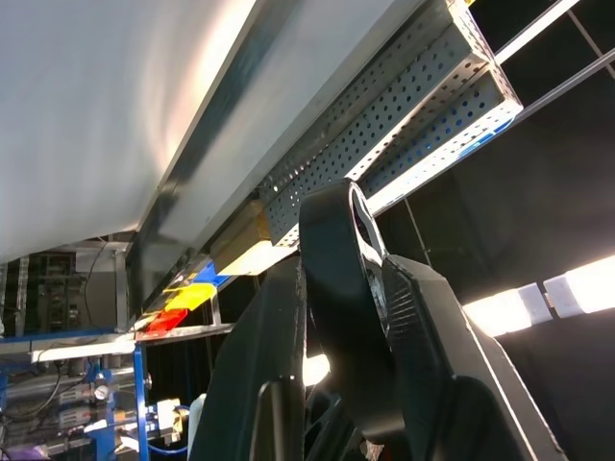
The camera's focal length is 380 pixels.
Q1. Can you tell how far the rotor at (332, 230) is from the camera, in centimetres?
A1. I'd say 9.9 cm.

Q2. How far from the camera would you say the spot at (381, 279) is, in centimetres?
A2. The camera is 9.9 cm from the spot at (381, 279).

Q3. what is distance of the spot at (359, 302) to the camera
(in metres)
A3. 0.090 m.

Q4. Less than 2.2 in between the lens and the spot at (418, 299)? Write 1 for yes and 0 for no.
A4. 0

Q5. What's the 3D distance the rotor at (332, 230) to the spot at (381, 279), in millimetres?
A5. About 18 mm, straight-line.

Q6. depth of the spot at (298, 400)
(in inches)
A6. I'd say 2.5 in.

